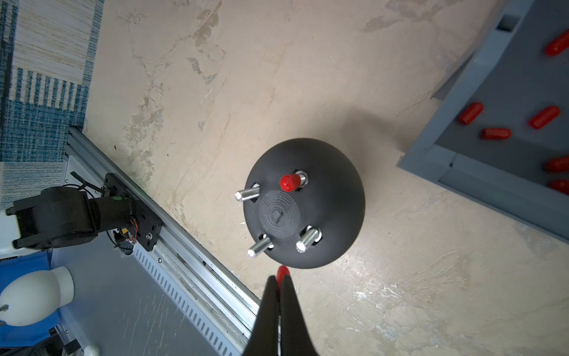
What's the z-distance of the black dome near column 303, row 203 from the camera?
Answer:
5.8 inches
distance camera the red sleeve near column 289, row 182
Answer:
5.0 inches
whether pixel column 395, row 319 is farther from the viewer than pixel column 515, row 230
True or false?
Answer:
true
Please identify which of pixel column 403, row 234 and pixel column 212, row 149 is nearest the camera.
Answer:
pixel column 403, row 234
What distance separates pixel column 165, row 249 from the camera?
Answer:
15.7 inches
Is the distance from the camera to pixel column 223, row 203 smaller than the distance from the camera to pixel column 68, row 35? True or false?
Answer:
true
